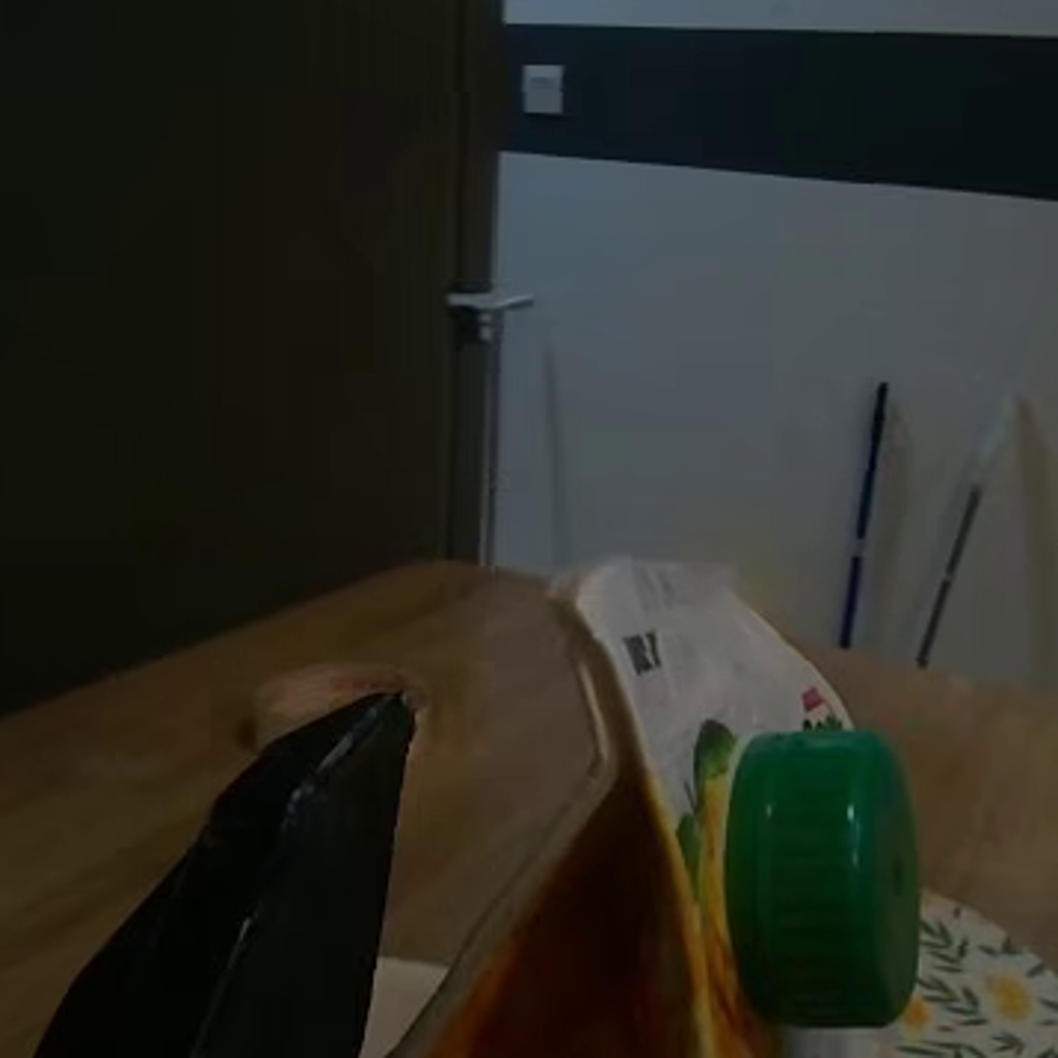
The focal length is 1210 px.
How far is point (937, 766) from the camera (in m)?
0.631
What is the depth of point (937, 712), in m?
0.703
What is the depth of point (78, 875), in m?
0.456
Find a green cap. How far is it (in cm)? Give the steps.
Pixel: (819, 834)
Endpoints: (822, 730), (822, 1023)
Apparent span = 1023 - 730 = 293 px
True span ≈ 2.6 cm
Depth = focal length · true span / apparent span = 1210 · 2.6 / 293 = 10.7 cm
